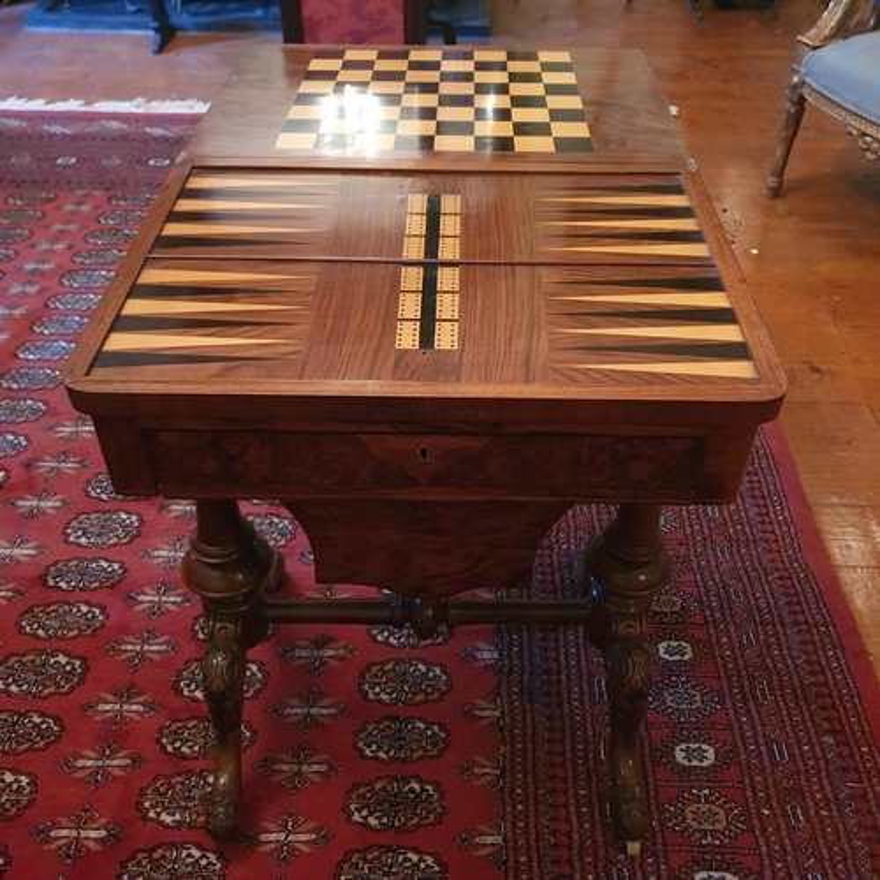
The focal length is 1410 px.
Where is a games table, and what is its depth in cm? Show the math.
Pixel: (432, 358)
Endpoints: (80, 344), (784, 386)
Apparent span = sqrt((784 - 80)^2 + (386 - 344)^2) = 705 px
Physical span: about 65.2 cm
Depth = focal length * physical span / apparent span = 1410 * 65.2 / 705 = 130.4 cm
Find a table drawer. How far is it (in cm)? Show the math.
Pixel: (423, 463)
Endpoints: (148, 458), (703, 463)
Apparent span = sqrt((703 - 148)^2 + (463 - 458)^2) = 555 px
Physical span: about 47.7 cm
Depth = focal length * physical span / apparent span = 1410 * 47.7 / 555 = 121.2 cm
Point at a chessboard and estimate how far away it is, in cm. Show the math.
Pixel: (437, 101)
Endpoints: (293, 104), (581, 101)
Apparent span = sqrt((581 - 293)^2 + (104 - 101)^2) = 288 px
Physical span: about 34.3 cm
Depth = focal length * physical span / apparent span = 1410 * 34.3 / 288 = 167.9 cm
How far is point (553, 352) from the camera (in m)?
1.215
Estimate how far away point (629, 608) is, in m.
1.445
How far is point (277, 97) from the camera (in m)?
1.684
